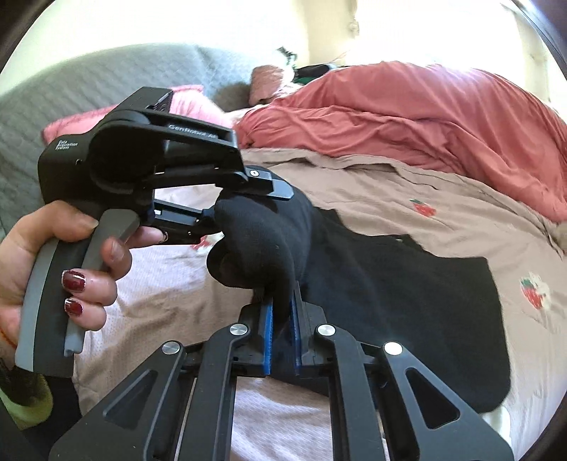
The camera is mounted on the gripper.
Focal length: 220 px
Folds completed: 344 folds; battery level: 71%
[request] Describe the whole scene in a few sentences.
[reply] A hand with dark red nail polish holds a black and grey hand-held device over a bed. Dark fabric lies on a beige sheet with a strawberry pattern, and a crumpled coral-red cover is bunched up further back. A padded grey headboard and pink pillows are on the left.
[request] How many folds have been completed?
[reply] 344 folds
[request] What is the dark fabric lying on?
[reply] The beige bed sheet
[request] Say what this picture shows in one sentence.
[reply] A person holds a black hand-held device over a bed where dark fabric is spread on a beige sheet.
[request] Please identify which of the pink duvet at pixel (425, 106) and the surface at (274, 51) is nearest the camera. Answer in JSON.
[reply] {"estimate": "pink duvet at pixel (425, 106)"}
